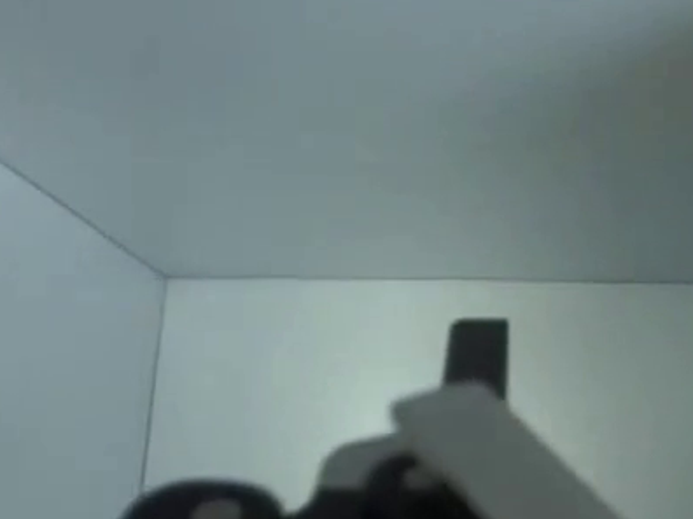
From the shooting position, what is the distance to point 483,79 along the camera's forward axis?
22.1cm

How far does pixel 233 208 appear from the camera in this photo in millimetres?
317

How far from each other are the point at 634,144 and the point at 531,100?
30mm

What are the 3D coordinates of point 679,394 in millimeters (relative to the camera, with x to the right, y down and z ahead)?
(95, 39, 359)

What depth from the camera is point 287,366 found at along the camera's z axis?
386 mm

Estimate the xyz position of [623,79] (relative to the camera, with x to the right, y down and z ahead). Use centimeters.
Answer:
(4.7, -3.1, 21.4)

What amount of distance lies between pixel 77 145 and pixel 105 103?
2.9cm

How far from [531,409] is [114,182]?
5.37 inches

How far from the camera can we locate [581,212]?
0.296 meters

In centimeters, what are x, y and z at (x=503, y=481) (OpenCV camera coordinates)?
(1.3, 1.9, 10.8)

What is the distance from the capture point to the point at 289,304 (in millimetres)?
388

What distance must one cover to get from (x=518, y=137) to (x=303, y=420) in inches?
6.29

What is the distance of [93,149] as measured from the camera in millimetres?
279

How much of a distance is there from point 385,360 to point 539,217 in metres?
0.093

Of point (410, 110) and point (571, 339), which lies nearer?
point (410, 110)

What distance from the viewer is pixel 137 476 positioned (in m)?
0.384

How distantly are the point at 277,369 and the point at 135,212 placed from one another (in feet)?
0.262

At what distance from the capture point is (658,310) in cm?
36.2

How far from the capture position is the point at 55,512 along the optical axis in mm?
334
